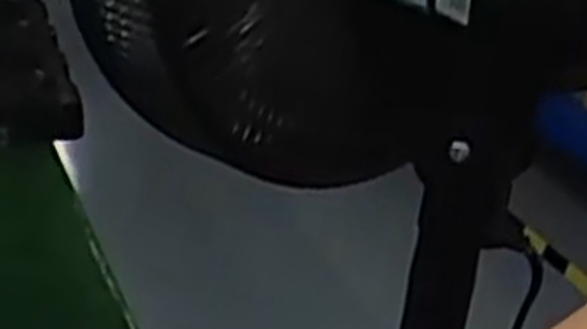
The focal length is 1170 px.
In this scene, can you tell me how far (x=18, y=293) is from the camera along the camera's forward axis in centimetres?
65.7

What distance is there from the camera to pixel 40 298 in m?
0.65

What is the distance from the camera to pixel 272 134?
65.2cm

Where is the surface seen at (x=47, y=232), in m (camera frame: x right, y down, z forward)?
(-0.151, 0.042, 0.710)

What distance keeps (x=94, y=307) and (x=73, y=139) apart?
221mm

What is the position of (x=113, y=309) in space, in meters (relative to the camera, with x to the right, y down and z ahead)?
(-0.098, 0.079, 0.630)

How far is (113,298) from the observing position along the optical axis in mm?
638

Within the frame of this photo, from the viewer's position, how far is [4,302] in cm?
65.4

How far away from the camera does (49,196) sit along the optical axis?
0.76 meters

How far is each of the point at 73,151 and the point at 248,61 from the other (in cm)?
27.9

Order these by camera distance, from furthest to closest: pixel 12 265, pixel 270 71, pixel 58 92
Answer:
pixel 58 92
pixel 12 265
pixel 270 71

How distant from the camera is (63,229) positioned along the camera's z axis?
28.04 inches

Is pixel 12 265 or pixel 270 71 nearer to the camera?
pixel 270 71

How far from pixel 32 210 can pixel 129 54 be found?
181 mm

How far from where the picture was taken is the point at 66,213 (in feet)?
2.43

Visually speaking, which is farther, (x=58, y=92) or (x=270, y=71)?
(x=58, y=92)

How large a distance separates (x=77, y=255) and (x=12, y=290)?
0.144 feet

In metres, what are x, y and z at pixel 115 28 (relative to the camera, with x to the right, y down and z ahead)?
(-0.090, -0.068, 0.587)

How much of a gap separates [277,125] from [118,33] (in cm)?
10.8

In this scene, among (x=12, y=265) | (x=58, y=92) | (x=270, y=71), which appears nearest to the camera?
(x=270, y=71)

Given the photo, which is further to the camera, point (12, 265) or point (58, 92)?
point (58, 92)

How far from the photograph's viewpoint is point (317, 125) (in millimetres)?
648

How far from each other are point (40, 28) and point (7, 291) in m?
0.37
